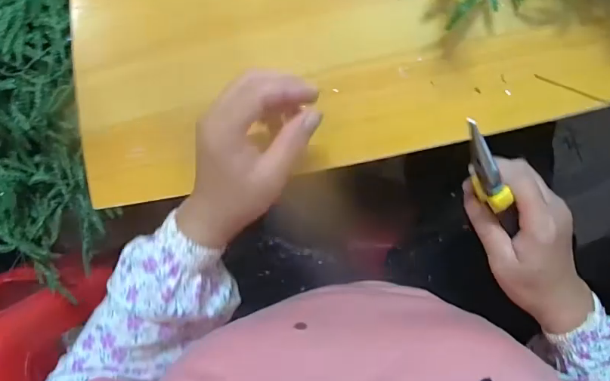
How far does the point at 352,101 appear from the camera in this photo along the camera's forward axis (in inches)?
14.70

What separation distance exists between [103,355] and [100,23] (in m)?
0.300

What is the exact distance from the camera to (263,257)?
1.525ft

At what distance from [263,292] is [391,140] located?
0.196 metres

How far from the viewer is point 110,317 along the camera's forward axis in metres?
0.338

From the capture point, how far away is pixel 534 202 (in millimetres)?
286

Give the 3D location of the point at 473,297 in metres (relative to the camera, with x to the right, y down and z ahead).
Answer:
(0.160, 0.109, 0.426)

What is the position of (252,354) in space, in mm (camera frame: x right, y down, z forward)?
(-34, 106, 287)

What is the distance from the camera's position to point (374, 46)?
368 millimetres

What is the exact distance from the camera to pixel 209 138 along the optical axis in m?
0.299

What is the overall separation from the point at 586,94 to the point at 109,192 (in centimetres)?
44.3

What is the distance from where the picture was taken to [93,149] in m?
0.416

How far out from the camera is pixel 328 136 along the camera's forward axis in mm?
376

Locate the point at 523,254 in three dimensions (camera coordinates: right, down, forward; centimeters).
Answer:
(14.7, 4.8, 29.1)

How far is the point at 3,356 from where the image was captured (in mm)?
529
